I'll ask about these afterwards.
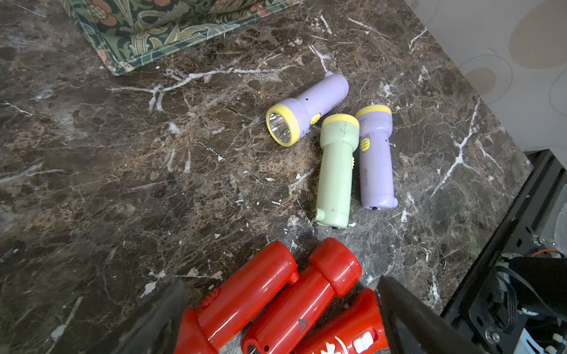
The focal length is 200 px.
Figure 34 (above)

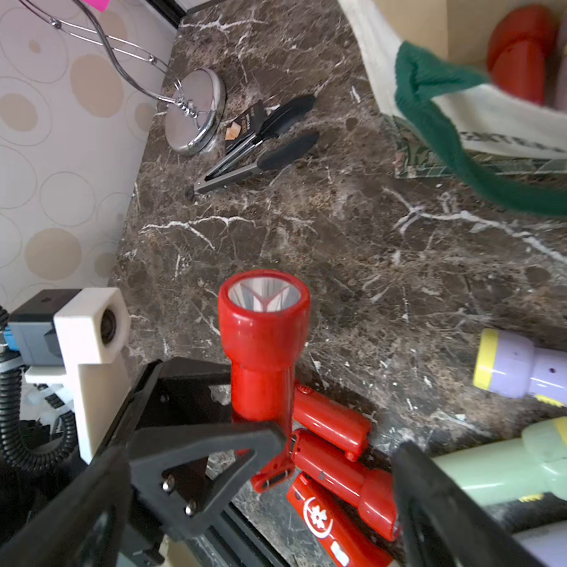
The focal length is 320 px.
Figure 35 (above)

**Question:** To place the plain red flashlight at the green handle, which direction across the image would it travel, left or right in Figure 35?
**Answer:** right

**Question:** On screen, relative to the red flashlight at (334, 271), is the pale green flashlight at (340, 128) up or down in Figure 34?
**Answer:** up

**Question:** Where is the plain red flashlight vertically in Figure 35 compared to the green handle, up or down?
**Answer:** down

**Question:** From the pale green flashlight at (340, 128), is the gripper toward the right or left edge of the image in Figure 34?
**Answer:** left

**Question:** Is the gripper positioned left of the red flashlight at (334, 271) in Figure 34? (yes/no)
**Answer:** yes

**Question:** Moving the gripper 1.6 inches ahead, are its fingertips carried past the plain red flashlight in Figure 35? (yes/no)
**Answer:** no

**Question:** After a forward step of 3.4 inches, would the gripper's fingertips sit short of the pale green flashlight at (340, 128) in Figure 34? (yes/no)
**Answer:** yes

